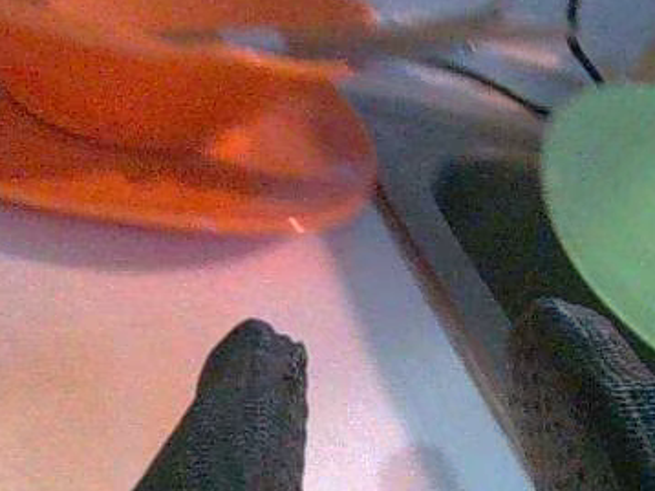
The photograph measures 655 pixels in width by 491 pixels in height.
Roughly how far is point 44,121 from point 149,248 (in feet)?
0.231

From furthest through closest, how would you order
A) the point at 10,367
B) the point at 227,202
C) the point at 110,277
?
the point at 227,202 > the point at 110,277 > the point at 10,367

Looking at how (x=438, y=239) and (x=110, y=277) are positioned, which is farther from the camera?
(x=438, y=239)

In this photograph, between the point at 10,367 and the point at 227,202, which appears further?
the point at 227,202

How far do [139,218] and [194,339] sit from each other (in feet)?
0.161

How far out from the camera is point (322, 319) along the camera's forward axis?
23.9 centimetres

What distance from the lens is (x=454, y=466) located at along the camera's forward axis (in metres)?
0.196

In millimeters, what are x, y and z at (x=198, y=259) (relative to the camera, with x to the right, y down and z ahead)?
(-42, 5, 241)

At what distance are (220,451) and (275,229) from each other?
0.192 m

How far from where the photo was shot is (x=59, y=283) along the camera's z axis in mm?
209

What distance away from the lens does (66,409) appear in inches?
6.65

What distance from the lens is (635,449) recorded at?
0.065m

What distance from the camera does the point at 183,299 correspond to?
0.725ft

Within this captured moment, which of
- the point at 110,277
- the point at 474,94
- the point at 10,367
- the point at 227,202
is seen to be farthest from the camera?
the point at 474,94

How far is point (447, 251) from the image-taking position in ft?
1.000

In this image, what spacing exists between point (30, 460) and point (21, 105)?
15.6 cm

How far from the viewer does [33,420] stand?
0.164 meters

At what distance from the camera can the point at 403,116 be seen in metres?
0.430

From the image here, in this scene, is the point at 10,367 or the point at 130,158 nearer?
the point at 10,367

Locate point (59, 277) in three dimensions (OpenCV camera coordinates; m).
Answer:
(-0.076, 0.009, 0.212)

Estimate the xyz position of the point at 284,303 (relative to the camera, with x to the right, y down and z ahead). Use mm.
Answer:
(-14, 19, 239)

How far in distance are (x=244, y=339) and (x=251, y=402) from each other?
15 millimetres

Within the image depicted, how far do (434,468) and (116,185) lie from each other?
0.456ft
